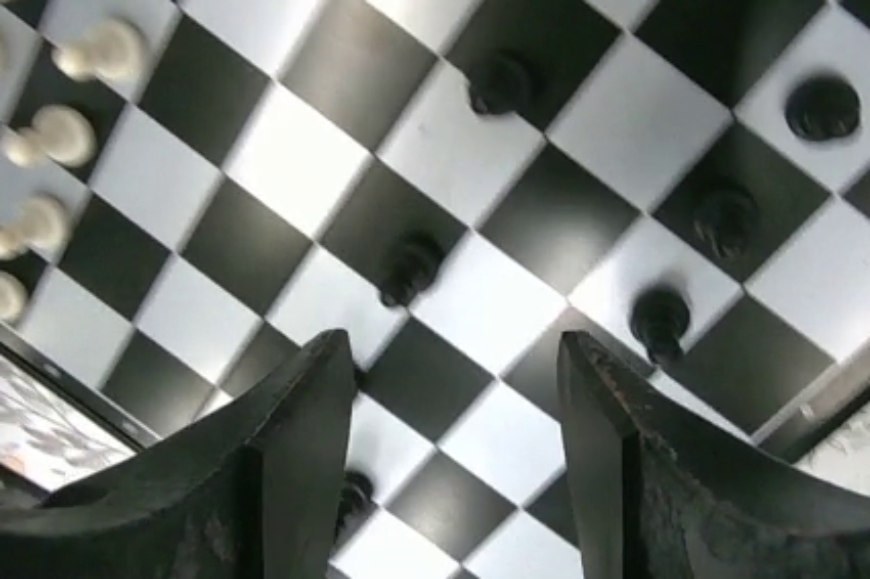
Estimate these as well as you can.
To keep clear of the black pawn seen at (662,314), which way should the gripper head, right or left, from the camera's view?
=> Left
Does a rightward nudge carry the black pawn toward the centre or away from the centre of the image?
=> Away from the centre
